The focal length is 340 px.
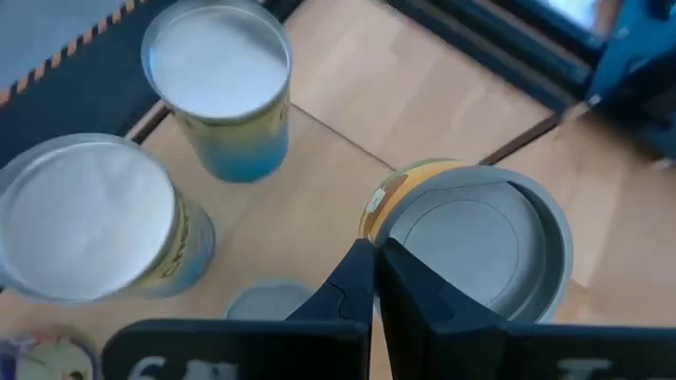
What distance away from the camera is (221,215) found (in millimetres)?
238

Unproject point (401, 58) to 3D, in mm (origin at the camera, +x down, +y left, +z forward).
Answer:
(-139, -63, 352)

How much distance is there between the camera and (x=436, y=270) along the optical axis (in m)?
0.119

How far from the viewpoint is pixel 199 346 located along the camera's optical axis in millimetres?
36

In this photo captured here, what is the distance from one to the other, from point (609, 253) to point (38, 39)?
1.827 feet

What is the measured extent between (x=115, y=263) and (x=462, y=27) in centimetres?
39.0

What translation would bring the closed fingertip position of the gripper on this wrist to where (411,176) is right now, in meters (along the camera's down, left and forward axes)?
(-0.025, -0.013, 0.004)

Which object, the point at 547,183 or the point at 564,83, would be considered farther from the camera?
the point at 564,83

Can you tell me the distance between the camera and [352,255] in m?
0.091

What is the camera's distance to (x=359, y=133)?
0.320 metres

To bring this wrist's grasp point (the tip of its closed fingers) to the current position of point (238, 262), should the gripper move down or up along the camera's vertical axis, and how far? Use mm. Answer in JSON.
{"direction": "down", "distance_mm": 28}

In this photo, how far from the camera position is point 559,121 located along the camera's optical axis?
0.364m

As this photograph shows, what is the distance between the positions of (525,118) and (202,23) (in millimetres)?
326

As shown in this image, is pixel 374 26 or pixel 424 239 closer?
pixel 424 239

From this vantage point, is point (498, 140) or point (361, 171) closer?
point (361, 171)

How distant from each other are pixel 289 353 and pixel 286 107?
0.553 feet

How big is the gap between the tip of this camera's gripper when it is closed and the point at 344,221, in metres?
0.142

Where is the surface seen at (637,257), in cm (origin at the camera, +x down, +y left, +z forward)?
(6.3, -29.4, 33.6)

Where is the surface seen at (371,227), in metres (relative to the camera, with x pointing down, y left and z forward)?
(0.011, -0.010, 0.113)

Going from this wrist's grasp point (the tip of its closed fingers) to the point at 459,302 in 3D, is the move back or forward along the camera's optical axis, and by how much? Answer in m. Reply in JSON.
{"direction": "back", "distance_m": 0.044}

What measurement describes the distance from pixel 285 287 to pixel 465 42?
12.78 inches

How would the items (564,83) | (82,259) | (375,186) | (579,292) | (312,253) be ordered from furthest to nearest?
(564,83), (579,292), (375,186), (312,253), (82,259)

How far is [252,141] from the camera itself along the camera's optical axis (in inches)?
7.44

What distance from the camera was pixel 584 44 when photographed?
0.382 meters

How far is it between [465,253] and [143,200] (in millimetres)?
128

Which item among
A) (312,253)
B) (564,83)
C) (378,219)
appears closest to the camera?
(378,219)

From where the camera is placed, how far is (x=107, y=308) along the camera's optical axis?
212 millimetres
